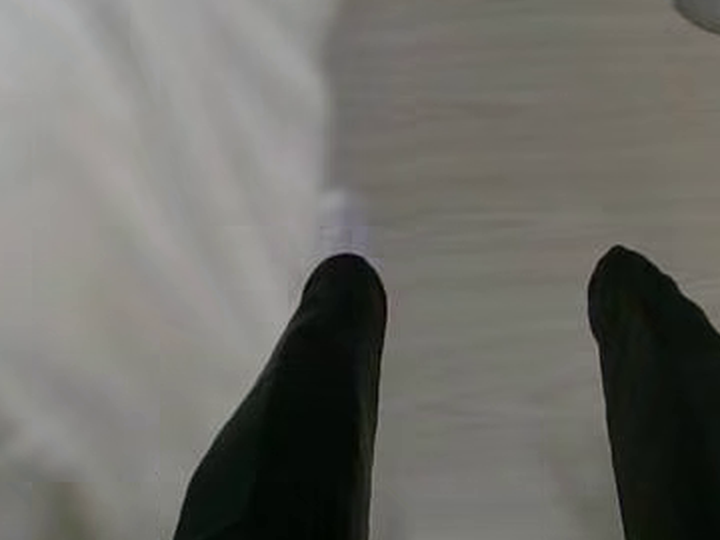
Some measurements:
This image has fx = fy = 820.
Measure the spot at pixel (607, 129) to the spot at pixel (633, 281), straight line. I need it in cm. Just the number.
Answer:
73.6
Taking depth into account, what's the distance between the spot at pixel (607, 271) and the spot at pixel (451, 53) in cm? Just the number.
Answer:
75.4
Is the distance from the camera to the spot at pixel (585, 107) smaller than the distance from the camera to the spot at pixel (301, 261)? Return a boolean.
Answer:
false
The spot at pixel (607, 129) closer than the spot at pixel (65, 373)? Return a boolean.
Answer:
false
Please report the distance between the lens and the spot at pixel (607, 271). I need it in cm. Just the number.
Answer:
9.9
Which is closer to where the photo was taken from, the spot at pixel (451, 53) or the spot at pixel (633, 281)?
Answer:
spot at pixel (633, 281)
